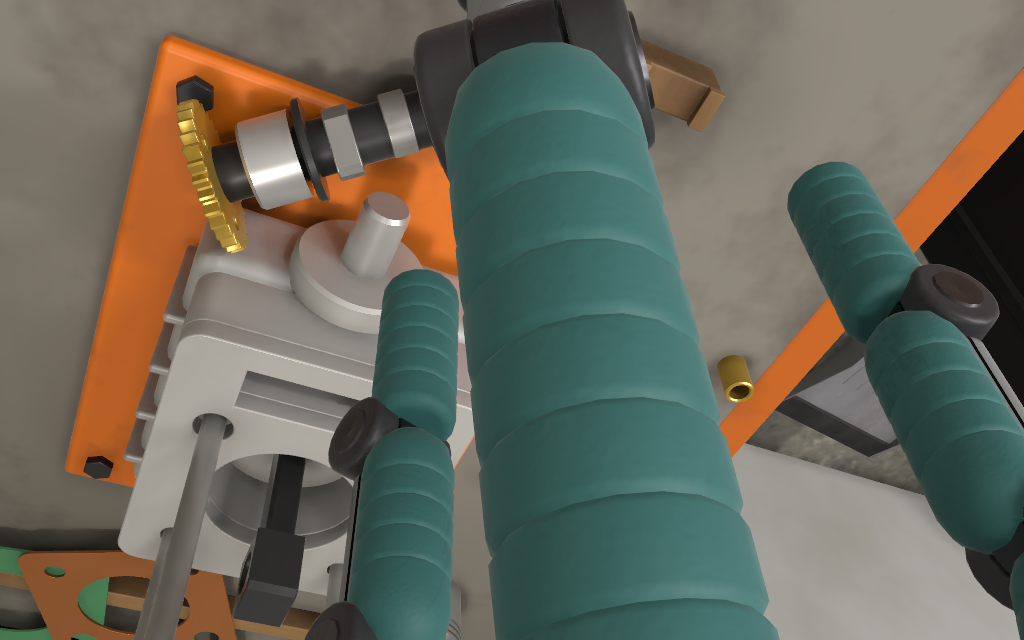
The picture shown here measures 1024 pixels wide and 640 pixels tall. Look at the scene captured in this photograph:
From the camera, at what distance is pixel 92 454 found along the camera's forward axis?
0.417 metres

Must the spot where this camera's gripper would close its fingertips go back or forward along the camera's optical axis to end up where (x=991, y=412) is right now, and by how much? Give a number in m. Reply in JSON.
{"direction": "back", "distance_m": 0.038}

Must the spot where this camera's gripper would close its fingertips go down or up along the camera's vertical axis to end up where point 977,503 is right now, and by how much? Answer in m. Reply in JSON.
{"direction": "down", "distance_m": 0.050}

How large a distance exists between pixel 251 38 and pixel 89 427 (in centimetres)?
19.3

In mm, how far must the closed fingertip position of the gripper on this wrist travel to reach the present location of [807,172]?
43

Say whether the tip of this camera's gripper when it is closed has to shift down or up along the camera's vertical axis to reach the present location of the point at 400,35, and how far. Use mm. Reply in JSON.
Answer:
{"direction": "up", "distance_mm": 64}

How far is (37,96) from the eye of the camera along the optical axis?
31.4 cm

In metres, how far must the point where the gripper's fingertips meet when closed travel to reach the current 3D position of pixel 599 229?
0.112

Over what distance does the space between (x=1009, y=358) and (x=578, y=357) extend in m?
0.823

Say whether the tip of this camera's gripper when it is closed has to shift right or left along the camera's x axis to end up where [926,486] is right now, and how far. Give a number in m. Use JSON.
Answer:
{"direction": "right", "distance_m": 0.044}

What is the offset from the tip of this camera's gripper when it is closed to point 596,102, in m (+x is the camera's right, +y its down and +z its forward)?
(-0.009, 0.010, -0.103)

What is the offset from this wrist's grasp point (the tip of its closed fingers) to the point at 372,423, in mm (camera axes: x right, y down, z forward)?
(-39, 44, -5)

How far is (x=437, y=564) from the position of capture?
5.88 inches

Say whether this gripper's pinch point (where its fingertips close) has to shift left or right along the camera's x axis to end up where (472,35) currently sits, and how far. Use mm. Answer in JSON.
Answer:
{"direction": "left", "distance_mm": 18}

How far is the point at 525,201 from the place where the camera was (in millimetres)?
65

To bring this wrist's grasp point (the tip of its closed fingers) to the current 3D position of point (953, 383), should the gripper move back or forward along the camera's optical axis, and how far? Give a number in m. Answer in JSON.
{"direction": "back", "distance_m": 0.033}

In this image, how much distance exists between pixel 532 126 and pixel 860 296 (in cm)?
10.9

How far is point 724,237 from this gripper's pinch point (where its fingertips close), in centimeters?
20.1

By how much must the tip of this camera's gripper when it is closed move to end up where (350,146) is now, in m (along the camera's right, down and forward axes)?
(-0.064, -0.027, 0.121)

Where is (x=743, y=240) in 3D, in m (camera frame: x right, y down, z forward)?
(0.087, -0.030, 0.365)
